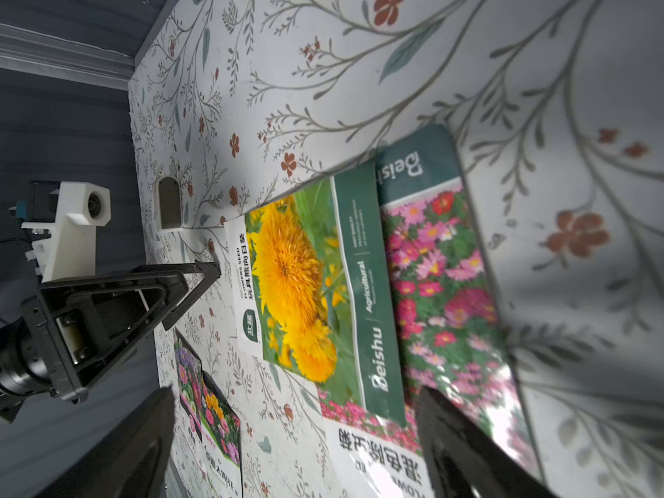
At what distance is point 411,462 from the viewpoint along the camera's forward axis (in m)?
0.140

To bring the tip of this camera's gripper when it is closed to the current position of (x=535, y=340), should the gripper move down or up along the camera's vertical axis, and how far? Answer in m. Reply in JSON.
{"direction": "up", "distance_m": 0.022}

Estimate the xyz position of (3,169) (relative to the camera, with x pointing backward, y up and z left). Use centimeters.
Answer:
(-39.2, 12.0, 53.9)

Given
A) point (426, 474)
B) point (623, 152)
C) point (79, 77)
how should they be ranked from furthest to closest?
point (79, 77)
point (426, 474)
point (623, 152)

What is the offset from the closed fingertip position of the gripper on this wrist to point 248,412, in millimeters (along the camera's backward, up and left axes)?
(-167, -97, 70)

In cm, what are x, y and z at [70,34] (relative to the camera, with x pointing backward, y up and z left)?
(-38.8, 31.7, 41.3)

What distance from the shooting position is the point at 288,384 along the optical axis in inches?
8.23

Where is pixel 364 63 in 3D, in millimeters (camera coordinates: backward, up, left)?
(-129, 79, -14)

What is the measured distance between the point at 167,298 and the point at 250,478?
21.6cm

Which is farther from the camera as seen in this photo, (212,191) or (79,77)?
(79,77)

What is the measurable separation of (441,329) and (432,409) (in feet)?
0.119

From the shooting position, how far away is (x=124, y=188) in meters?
0.512

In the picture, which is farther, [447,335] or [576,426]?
[447,335]

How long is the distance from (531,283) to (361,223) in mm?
68

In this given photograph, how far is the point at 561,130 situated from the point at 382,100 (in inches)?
2.55

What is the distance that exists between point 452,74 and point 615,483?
128 mm

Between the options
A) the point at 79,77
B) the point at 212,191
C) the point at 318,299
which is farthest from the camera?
the point at 79,77

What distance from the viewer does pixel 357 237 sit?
142 mm

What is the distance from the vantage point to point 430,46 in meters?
0.109

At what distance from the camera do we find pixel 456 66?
0.104m

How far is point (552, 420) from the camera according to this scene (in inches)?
3.93

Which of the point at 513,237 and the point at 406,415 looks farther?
the point at 406,415

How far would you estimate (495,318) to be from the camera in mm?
106

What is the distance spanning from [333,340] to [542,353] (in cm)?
9.3

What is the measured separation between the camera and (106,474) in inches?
2.26

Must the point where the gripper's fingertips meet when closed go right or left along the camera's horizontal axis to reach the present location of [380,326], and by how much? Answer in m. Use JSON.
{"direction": "right", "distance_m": 0.034}

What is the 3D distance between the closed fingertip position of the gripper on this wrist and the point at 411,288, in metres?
0.065
